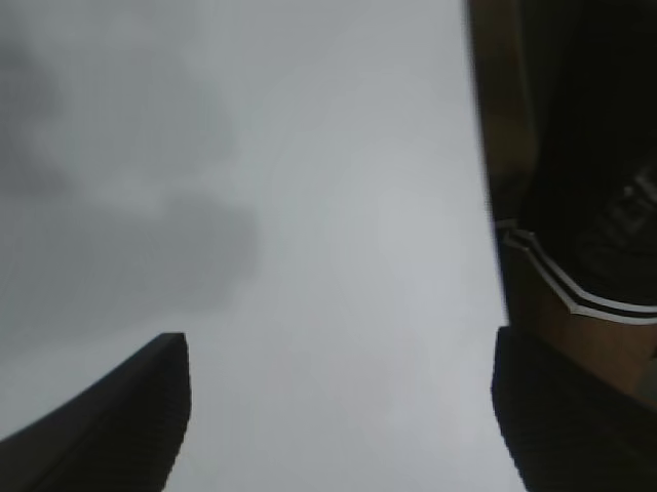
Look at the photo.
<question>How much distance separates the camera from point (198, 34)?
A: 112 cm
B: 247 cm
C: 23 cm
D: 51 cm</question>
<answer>C</answer>
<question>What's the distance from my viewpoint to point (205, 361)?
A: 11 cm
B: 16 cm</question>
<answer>A</answer>
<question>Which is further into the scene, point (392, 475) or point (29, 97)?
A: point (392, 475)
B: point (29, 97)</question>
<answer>A</answer>
